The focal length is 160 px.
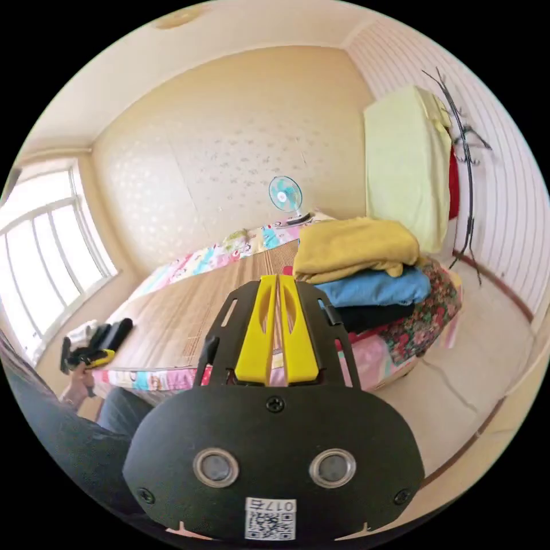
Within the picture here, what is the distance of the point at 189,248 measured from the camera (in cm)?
197.1

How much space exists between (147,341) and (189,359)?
39.2cm

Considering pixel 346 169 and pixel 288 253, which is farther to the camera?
pixel 346 169

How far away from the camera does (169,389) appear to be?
417 millimetres

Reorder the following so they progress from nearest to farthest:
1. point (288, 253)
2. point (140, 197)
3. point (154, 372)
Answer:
point (154, 372), point (288, 253), point (140, 197)

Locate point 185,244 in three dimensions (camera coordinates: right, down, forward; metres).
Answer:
(-1.186, -0.479, 1.939)

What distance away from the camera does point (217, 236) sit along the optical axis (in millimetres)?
1945

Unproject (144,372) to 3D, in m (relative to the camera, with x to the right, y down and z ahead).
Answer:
(-0.559, 0.393, 0.489)

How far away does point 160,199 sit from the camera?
5.238 feet

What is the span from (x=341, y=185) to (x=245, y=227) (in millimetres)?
1324

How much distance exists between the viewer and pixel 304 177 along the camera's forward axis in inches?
65.36

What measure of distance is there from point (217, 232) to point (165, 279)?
2.816 feet

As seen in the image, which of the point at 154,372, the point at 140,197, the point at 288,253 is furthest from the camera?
the point at 140,197

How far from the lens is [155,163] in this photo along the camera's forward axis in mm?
1348

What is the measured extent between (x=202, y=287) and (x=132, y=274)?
6.227 ft

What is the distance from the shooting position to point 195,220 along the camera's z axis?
180.4cm

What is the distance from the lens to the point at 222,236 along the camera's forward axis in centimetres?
194.6

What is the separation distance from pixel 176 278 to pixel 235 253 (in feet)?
2.081

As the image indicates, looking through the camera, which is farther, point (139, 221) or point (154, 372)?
point (139, 221)

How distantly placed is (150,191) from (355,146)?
2648 millimetres

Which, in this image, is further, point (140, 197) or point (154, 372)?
point (140, 197)

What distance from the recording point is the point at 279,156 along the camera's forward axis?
151.6cm

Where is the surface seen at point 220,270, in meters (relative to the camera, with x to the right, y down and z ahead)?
(-0.417, -0.077, 1.198)
